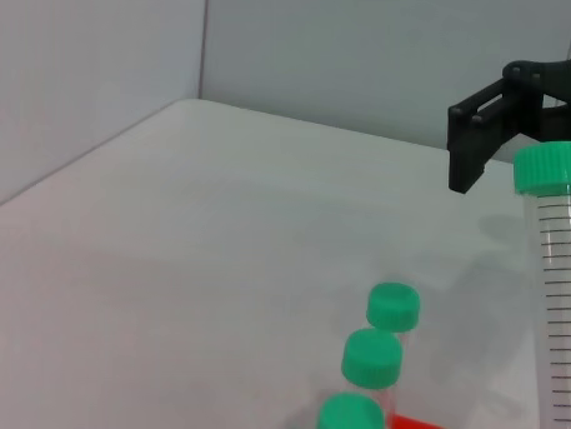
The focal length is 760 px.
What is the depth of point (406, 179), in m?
0.725
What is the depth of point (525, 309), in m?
0.538
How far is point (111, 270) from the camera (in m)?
0.493
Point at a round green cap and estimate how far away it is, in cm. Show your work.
Location: (392, 307)
Edge pixels: (367, 307), (420, 307)
Span in pixels = 420 - 367 = 53 px
Real span: about 2.1 cm
Depth = focal length * real span / span in pixels = 760 * 2.1 / 53 = 30.1 cm
